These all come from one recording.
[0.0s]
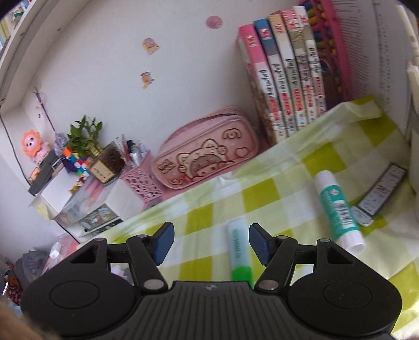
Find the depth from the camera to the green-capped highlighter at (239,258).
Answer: 21.1 centimeters
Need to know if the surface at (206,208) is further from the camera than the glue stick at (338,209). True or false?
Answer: true
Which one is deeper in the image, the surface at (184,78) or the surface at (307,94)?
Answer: the surface at (184,78)
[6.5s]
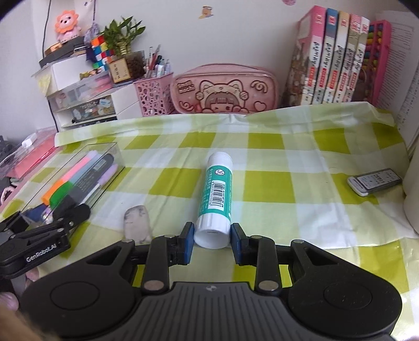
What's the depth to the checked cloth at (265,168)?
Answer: 23.6 centimeters
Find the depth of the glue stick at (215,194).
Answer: 15.9 centimeters
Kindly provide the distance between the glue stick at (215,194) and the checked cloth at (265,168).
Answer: 10.3 centimeters
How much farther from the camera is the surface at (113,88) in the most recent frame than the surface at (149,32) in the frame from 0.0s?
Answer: 10.8 centimeters
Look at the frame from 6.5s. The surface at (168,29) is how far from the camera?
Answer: 35.0 centimeters
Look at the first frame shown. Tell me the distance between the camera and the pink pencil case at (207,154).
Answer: 36.8 centimeters
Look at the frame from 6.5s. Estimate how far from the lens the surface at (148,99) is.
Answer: 41.8 centimeters
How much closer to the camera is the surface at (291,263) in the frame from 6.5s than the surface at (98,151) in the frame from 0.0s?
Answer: 33.8 centimeters
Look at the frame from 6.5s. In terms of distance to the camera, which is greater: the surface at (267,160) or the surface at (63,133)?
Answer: the surface at (63,133)
